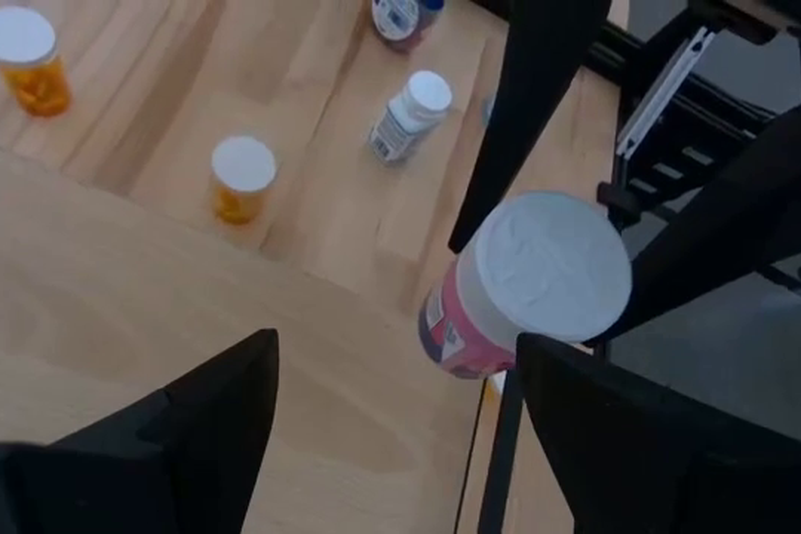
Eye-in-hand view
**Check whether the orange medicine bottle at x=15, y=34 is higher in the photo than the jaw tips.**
yes

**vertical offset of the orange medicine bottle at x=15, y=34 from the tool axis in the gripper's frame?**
up 96 mm

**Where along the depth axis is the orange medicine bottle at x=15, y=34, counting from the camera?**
~318 mm

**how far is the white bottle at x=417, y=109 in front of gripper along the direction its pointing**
~324 mm

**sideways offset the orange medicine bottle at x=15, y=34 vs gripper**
left 244 mm

